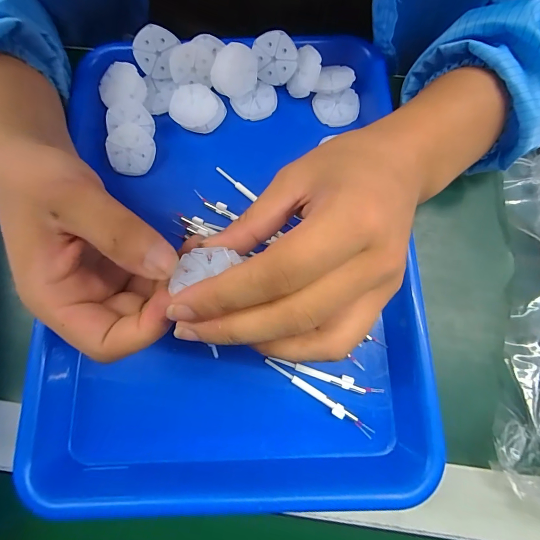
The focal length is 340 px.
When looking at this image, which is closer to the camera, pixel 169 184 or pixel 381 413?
pixel 381 413

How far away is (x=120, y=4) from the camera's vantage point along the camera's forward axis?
11.18 inches

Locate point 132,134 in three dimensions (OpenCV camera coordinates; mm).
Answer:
(-106, -105, 255)

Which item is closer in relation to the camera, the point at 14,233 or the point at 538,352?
the point at 14,233

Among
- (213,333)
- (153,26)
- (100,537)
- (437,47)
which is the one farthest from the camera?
(100,537)

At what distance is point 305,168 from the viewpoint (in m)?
0.178

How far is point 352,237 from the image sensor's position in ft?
0.472

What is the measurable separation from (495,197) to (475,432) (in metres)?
0.172

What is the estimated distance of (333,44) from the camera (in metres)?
0.268

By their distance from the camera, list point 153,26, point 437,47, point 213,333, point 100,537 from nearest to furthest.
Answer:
point 213,333, point 437,47, point 153,26, point 100,537

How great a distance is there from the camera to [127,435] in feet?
0.780

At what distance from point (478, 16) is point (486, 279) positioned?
0.582 feet

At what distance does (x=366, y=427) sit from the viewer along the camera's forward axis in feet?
0.756

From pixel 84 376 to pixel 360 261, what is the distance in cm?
20.3

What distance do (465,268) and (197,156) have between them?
228 millimetres

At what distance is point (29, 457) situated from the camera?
20.8cm

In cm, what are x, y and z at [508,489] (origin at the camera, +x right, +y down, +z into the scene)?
(14.7, 13.4, 22.7)

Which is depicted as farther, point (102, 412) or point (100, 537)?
point (100, 537)

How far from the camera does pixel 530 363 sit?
23.7 centimetres

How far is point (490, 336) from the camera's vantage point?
0.246 metres

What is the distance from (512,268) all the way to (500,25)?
163 millimetres

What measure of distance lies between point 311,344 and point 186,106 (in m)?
0.211

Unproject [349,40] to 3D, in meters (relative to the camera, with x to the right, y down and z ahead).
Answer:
(0.064, -0.186, 0.263)
